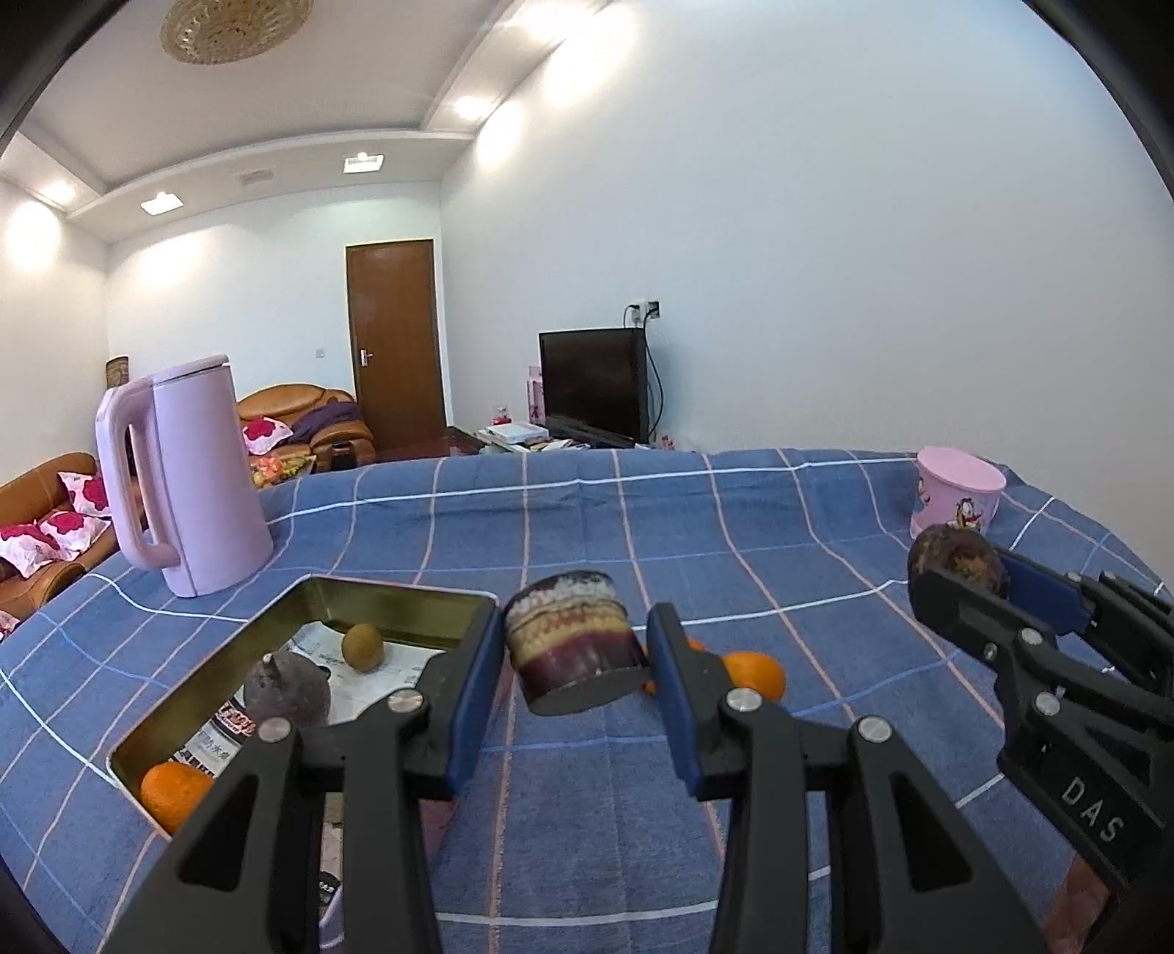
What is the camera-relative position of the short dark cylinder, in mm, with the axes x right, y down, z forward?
(0, 34, 100)
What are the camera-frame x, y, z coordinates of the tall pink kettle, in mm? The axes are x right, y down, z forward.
(-344, -22, 292)
